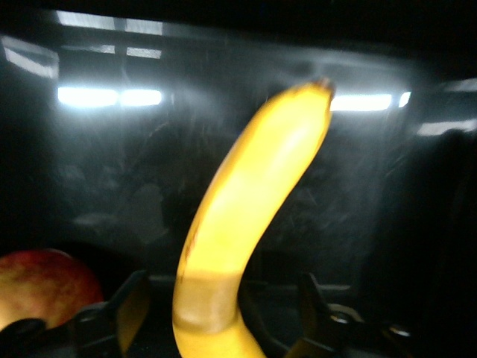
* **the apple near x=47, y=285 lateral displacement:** Left 86 millimeters.
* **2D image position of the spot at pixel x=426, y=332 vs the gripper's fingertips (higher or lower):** Lower.
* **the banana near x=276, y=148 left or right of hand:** Right.
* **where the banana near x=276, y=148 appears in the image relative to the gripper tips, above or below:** Above.
